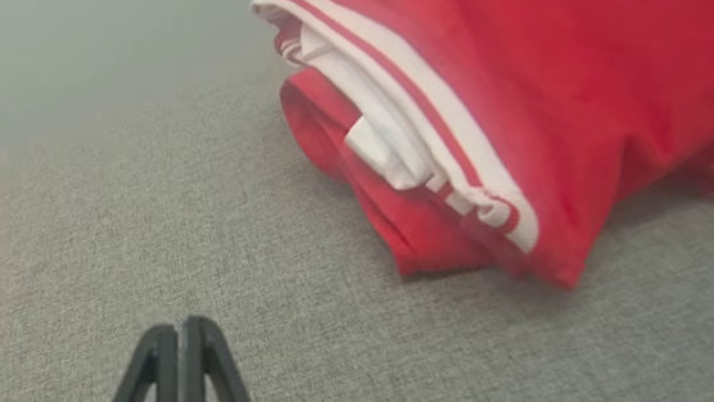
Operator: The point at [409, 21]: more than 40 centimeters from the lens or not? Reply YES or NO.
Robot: NO
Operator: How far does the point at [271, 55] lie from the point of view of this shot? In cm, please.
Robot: Roughly 39.2 centimeters from the viewpoint.
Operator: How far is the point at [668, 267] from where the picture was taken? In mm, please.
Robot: Maybe 216 millimeters.
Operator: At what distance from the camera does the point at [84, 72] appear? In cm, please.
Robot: Its depth is about 70.8 centimeters.
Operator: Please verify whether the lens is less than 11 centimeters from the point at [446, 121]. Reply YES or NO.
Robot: NO
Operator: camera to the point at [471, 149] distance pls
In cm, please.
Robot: I'd say 20.9 centimeters.
